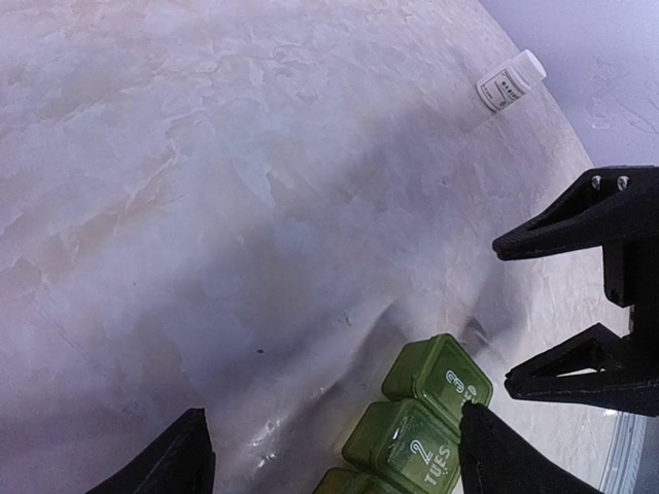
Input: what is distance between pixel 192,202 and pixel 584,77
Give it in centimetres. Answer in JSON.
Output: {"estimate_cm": 66.1}
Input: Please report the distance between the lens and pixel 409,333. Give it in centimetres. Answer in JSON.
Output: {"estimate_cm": 15.1}
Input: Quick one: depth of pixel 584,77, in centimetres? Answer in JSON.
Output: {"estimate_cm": 47.3}
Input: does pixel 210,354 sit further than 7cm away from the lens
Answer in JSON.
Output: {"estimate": true}
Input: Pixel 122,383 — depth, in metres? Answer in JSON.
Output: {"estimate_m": 0.089}
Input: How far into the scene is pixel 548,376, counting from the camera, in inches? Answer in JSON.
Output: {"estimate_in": 5.6}
